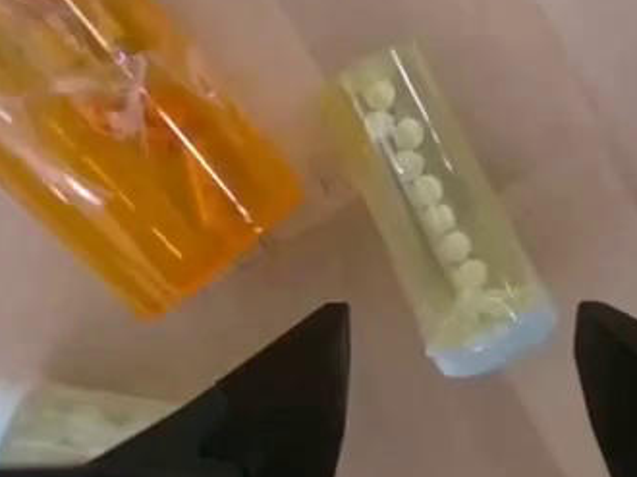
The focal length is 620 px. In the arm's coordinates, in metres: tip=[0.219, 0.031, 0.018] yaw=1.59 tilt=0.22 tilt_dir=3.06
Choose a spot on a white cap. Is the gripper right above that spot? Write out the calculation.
White cap: pixel (497, 346)
Where the gripper would land: (467, 320)
Gap right in the image ≈ 0.005 m
Gap up in the image ≈ -0.005 m
Image right, in the arm's axes = (cos(yaw), sin(yaw)) = (cos(1.59), sin(1.59)) = (-0.019, 1.000)
Image up, in the arm's axes = (-sin(yaw), cos(yaw)) = (-1.000, -0.019)
Move = gap right · image right + gap up · image up = 0.005 · (-0.019, 1.000) + (-0.005) · (-1.000, -0.019) = (0.005, 0.005) m
Target = tip + move = (0.219, 0.031) + (0.005, 0.005) = (0.224, 0.036) m
Distance to move = √(0.005² + 0.005²) = 0.007 m
Lined up (within 0.02 m)? 0.007 < 0.02, so yes
